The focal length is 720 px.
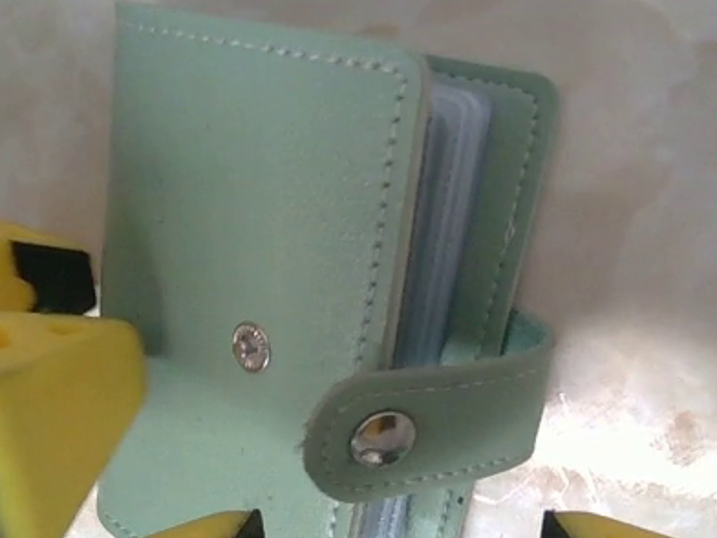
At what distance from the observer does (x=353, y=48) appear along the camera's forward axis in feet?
0.339

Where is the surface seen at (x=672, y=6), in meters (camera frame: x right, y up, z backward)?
(0.051, 0.042, -0.113)

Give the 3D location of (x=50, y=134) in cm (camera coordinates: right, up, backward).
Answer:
(-6.9, 3.0, -16.6)

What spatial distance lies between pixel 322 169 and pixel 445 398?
1.52 inches

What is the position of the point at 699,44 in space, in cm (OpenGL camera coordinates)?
(5.5, 3.6, -11.3)

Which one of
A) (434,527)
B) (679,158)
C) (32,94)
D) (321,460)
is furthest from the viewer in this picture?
(32,94)

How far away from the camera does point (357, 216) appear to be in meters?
0.108

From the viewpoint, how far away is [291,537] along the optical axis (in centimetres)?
12.6

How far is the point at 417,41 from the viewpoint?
0.130 metres

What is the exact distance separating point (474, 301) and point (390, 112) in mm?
43

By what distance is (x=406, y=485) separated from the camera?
0.346 ft

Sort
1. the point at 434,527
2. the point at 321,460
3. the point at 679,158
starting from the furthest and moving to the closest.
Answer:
the point at 434,527 → the point at 679,158 → the point at 321,460

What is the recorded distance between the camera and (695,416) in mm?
125

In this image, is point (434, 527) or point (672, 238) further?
point (434, 527)

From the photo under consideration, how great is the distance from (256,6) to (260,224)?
49mm

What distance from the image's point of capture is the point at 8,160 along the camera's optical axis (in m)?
0.172

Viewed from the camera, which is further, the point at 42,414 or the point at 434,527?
the point at 434,527

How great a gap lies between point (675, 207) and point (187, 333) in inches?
3.49

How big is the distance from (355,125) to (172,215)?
0.041 m

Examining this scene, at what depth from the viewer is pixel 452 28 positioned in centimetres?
12.7

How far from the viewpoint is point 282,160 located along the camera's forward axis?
0.113 metres

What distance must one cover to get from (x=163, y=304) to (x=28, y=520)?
44 mm
